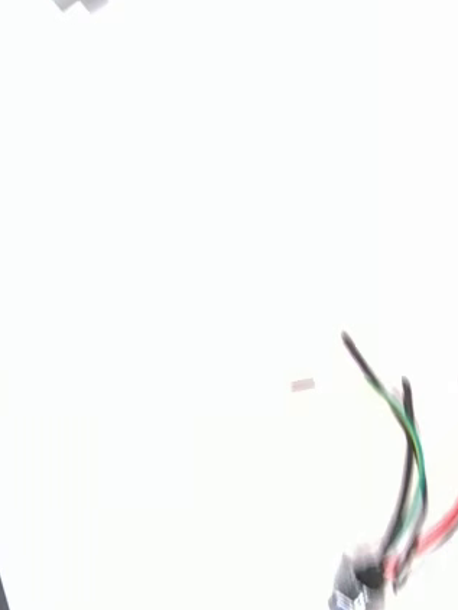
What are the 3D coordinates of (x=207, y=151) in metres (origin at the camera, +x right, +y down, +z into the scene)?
(-0.016, -0.117, 0.437)

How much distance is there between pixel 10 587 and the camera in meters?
0.427

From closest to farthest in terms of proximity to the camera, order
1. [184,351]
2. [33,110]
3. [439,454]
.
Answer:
[439,454]
[184,351]
[33,110]

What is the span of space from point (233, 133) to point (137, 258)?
11.9 cm

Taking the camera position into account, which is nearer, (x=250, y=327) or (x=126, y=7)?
(x=250, y=327)

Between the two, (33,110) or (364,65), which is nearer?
(364,65)

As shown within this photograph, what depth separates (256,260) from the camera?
40.9 cm

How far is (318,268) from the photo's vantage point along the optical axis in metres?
0.393

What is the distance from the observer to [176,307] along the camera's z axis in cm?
42.3

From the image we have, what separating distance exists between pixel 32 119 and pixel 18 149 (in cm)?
2.9

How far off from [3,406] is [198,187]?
0.233 m

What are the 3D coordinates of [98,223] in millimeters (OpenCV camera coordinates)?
(-103, -65, 458)

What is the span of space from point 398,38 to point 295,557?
1.204 feet

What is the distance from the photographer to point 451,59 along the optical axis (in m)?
0.388

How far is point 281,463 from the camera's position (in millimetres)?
378

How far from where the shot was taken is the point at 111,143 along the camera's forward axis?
1.531 ft

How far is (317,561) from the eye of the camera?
358mm

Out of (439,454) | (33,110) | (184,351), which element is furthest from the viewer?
(33,110)

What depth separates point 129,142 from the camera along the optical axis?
46.2cm

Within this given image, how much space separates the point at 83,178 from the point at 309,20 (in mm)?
215

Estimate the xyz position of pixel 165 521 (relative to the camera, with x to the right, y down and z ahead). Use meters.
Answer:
(-0.045, 0.153, 0.397)

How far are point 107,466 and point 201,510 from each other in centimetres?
8.0
